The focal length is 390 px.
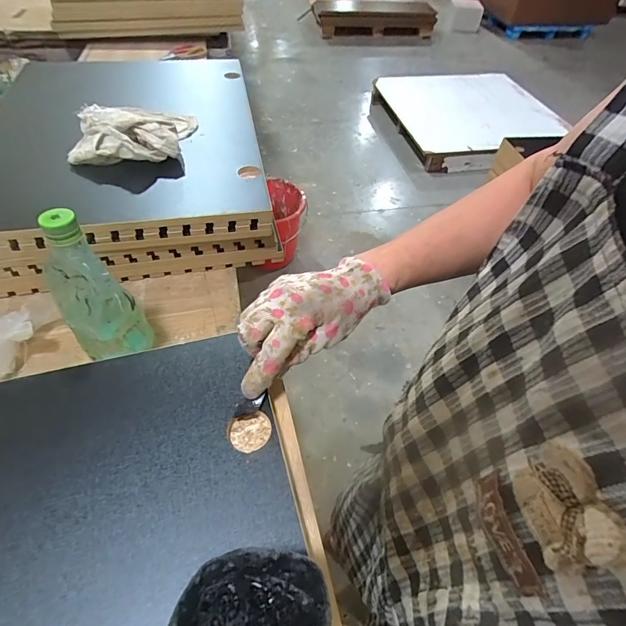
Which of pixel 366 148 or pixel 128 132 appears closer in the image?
pixel 128 132

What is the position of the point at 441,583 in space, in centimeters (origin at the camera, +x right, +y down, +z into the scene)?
(8.0, 16.8, 24.1)

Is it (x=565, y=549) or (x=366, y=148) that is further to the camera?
(x=366, y=148)

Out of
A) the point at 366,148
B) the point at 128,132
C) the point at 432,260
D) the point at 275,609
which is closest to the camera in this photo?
the point at 275,609

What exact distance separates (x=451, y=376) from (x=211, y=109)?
0.746m

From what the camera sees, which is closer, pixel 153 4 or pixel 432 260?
pixel 432 260

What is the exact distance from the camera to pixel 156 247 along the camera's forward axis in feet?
1.765

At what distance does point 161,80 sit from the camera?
78.6cm

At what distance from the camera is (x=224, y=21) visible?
1.230 m

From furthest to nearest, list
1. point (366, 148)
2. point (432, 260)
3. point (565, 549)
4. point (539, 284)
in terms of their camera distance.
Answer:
point (366, 148)
point (432, 260)
point (539, 284)
point (565, 549)

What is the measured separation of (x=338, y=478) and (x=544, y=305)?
42.18 inches

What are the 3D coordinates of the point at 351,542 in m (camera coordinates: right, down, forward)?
(0.051, 0.307, 0.516)

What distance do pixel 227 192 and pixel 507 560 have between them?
1.773 ft

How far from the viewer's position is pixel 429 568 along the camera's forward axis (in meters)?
0.254

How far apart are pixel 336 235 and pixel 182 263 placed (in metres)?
1.366

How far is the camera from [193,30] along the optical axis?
3.964ft

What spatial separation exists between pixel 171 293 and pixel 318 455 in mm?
815

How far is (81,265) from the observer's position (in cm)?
36.7

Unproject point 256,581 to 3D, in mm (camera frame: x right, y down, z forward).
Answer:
(-28, 131, 189)

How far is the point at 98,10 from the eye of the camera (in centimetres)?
113.0

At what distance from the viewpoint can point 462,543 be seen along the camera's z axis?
0.229 m

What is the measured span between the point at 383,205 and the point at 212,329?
5.626 ft

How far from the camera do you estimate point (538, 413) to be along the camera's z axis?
7.17 inches
